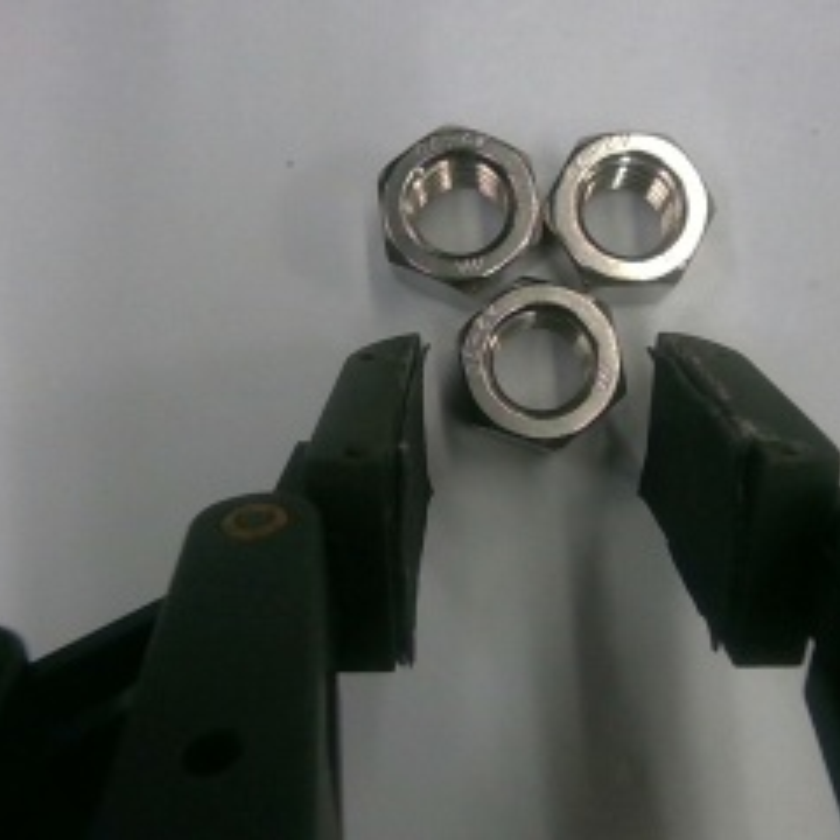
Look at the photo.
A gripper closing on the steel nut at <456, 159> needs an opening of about 0.8 inches.
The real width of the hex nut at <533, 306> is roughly 0.8 inches.
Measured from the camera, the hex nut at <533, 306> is 3.9 inches away.
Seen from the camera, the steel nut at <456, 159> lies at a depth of 4.0 inches.
